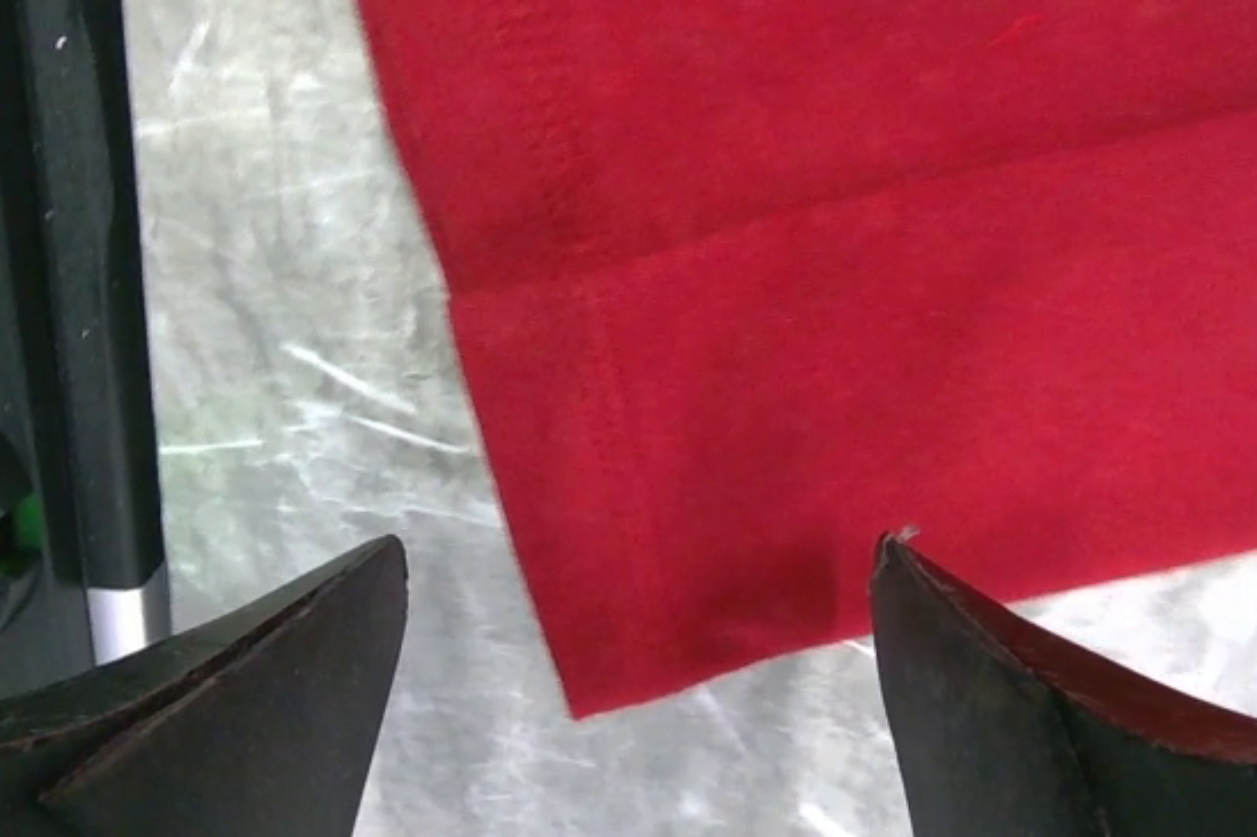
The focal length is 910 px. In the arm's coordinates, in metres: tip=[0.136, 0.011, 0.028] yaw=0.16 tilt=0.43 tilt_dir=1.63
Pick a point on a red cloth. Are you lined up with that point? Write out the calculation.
Red cloth: pixel (854, 221)
Spot straight below the gripper: (632, 518)
Offset right in the image ≈ 0.036 m
Offset up in the image ≈ 0.052 m
Image right, in the arm's axes = (cos(yaw), sin(yaw)) = (cos(0.16), sin(0.16)) = (0.987, 0.159)
Image up, in the arm's axes = (-sin(yaw), cos(yaw)) = (-0.159, 0.987)
Move = offset right × image right + offset up × image up = 0.036 × (0.987, 0.159) + 0.052 × (-0.159, 0.987) = (0.027, 0.057) m
Goal = tip + move = (0.136, 0.011) + (0.027, 0.057) = (0.163, 0.068) m
Distance to move = √(0.027² + 0.057²) = 0.063 m
Lined up (within 0.02 m)? 0.063 ≥ 0.02, so no
